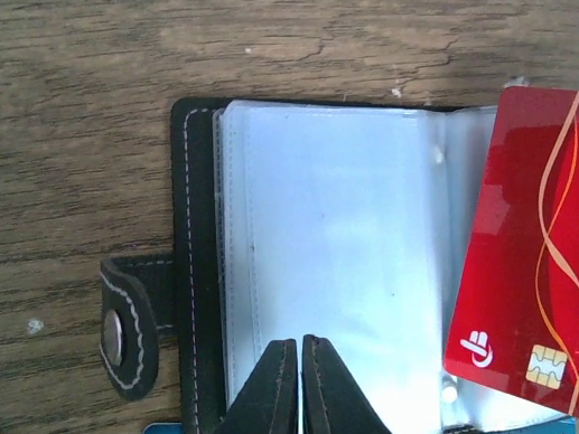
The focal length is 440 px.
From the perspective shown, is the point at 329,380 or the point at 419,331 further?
the point at 419,331

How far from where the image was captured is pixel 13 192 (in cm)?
10.9

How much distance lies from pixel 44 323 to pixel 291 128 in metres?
0.080

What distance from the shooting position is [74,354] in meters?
0.111

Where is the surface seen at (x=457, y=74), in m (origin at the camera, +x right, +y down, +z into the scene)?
(0.056, -0.048, 0.143)

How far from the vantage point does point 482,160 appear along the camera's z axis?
0.429ft

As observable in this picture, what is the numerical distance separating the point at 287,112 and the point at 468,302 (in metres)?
0.075

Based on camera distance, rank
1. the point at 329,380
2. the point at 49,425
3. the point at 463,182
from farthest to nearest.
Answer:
the point at 463,182 → the point at 49,425 → the point at 329,380

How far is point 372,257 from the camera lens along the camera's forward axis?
12.2 cm

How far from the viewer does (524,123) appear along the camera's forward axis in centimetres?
11.6

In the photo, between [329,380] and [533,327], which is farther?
[533,327]

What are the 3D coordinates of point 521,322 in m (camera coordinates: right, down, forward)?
(0.064, 0.029, 0.119)

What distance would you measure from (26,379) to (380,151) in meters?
0.108

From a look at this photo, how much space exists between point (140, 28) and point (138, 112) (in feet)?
0.076

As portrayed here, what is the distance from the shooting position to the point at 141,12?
0.118m

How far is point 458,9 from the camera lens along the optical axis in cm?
14.4

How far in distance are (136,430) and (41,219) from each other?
0.194 ft

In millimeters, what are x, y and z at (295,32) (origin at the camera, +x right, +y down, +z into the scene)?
(2, -55, 129)

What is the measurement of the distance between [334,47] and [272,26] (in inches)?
0.78

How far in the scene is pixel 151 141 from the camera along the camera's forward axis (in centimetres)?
11.8

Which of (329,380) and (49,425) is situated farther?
(49,425)

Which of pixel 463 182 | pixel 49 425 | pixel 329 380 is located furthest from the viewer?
pixel 463 182

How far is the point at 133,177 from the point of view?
4.58 inches
